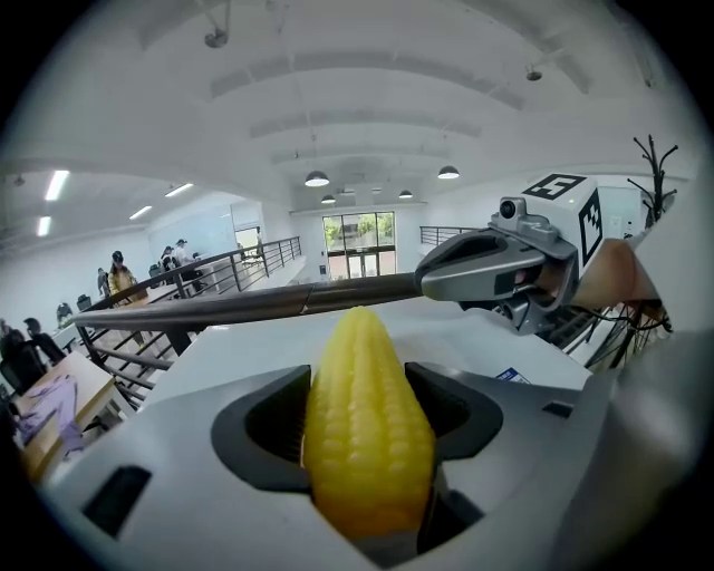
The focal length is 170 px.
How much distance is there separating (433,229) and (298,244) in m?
5.65

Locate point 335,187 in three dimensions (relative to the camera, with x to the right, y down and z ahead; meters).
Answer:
(-0.912, -3.779, 6.110)

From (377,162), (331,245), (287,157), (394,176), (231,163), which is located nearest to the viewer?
(231,163)

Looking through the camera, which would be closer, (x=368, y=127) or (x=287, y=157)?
(x=368, y=127)

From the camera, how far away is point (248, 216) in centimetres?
445.3

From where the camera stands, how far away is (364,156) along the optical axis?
4.29m

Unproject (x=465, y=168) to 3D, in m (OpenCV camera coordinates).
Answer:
(3.352, -3.581, 4.139)

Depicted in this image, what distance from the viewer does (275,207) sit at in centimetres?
482.6

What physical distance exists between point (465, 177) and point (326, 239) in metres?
5.66

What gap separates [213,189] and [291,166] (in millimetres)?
3047

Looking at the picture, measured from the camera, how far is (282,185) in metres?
5.06

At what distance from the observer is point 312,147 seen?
3629mm

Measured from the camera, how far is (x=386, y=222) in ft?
23.48

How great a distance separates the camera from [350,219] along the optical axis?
6.89 m

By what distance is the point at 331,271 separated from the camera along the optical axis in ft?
24.68

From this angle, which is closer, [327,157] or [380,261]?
[327,157]

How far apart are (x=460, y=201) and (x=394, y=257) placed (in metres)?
3.74

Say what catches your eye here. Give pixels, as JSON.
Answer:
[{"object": "corn cob", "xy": [367, 425]}]
